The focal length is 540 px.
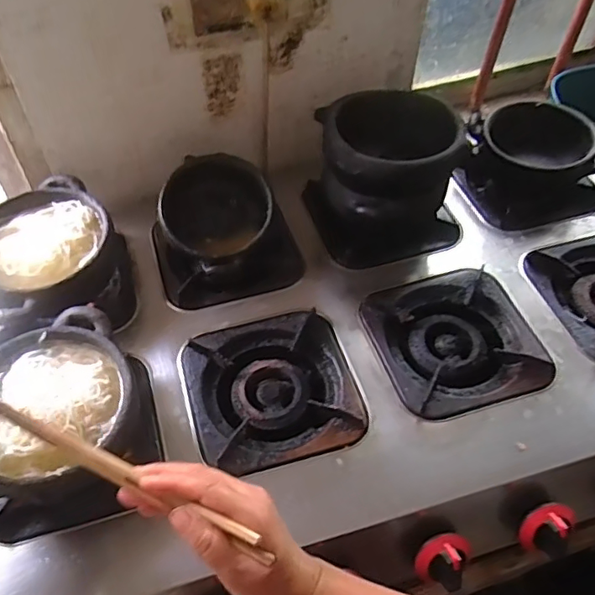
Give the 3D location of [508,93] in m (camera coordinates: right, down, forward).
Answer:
(0.396, -0.383, 1.071)

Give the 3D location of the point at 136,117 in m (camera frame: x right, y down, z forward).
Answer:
(-0.219, -0.244, 0.740)

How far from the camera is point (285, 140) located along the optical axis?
2.887 ft

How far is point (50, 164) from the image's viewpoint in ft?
2.39

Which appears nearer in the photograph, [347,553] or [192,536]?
[192,536]

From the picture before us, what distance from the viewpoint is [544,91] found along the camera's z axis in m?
1.05

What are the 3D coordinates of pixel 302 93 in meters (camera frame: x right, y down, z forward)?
(0.006, -0.293, 0.802)

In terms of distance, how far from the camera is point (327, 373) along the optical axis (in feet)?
2.05

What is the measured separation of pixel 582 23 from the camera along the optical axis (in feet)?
3.25

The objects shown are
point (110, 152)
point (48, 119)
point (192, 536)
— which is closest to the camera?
point (192, 536)

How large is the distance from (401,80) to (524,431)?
558 mm

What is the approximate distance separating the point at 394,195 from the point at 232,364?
279mm

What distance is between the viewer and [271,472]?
53.6 cm

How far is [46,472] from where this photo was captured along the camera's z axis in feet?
1.50

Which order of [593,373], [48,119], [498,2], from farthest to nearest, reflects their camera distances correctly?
[498,2], [48,119], [593,373]

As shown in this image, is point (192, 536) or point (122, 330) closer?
point (192, 536)

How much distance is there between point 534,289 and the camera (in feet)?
2.30

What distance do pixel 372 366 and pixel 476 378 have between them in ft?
0.41

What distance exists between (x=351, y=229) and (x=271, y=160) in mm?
243

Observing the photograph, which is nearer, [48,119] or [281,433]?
[281,433]

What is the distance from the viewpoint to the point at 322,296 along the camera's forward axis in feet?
2.32

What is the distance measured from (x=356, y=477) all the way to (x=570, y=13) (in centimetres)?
88.3

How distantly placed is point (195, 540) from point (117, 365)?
0.23 metres
